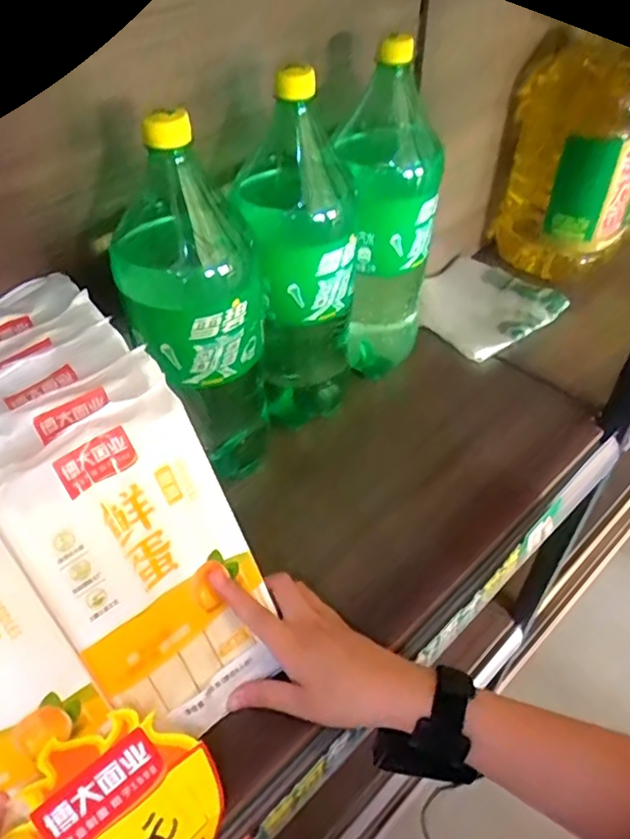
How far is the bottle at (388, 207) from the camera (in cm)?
59.7
